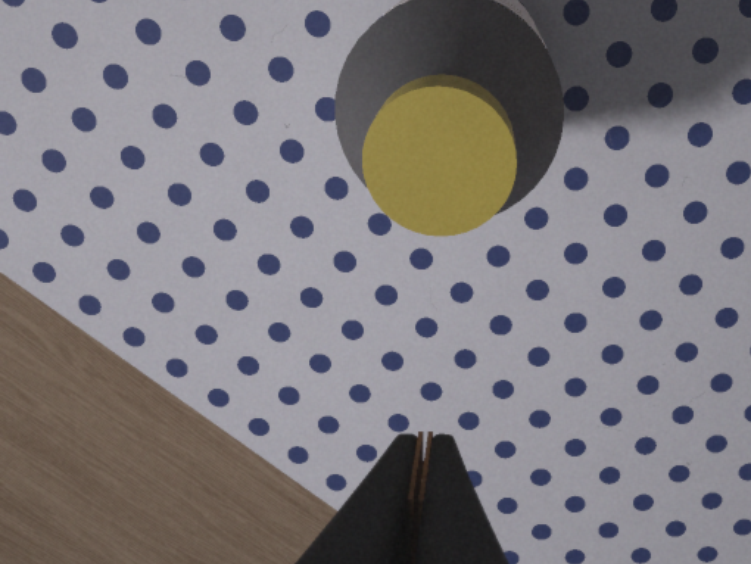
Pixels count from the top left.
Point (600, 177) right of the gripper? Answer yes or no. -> yes
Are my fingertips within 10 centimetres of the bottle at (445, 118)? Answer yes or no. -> yes
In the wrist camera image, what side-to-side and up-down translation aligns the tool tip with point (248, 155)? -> 8.1 centimetres to the left / 0.6 centimetres up
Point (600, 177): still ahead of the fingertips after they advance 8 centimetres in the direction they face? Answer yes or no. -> yes
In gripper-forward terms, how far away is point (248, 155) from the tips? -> 18.3 centimetres
